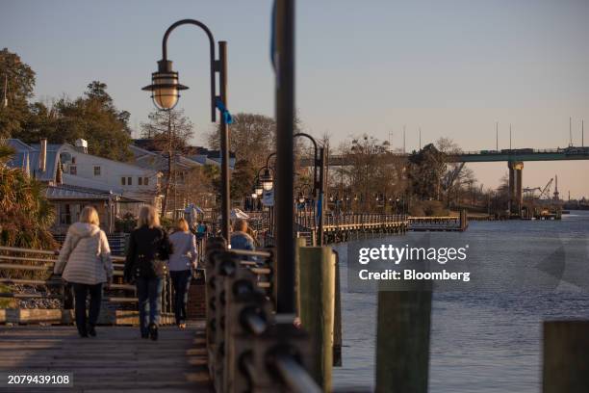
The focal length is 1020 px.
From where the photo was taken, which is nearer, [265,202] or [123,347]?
[123,347]

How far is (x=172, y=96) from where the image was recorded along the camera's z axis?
1559 cm

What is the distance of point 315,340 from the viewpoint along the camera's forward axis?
41.9 feet

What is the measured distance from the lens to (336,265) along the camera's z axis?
17.6 m

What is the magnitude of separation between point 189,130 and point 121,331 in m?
55.6

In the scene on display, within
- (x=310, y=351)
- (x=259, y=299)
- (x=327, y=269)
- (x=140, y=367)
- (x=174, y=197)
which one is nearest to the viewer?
(x=310, y=351)

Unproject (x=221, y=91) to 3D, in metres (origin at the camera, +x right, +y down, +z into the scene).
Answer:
(-1.16, -1.68, 16.17)

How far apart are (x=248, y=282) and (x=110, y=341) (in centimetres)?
590

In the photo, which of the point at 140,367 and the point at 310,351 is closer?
the point at 310,351

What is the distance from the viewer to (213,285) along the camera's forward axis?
34.2ft

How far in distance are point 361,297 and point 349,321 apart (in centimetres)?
955

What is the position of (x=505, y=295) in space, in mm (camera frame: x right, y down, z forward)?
(9874, 4611, 47531)

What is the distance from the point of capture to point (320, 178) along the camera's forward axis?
108ft

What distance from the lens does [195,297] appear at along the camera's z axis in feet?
73.0

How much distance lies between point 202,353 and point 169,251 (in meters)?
1.60

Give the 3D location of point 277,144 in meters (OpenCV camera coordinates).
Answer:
(-0.12, -0.36, 7.18)

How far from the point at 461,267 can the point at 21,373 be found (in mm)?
63406

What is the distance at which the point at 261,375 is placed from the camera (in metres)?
4.74

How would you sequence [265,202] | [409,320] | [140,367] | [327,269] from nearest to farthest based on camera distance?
[409,320] → [140,367] → [327,269] → [265,202]

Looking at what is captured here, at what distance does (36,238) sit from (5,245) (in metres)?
1.48

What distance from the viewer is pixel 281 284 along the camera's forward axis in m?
6.90

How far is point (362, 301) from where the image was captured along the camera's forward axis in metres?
39.5

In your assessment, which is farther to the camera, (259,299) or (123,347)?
(123,347)
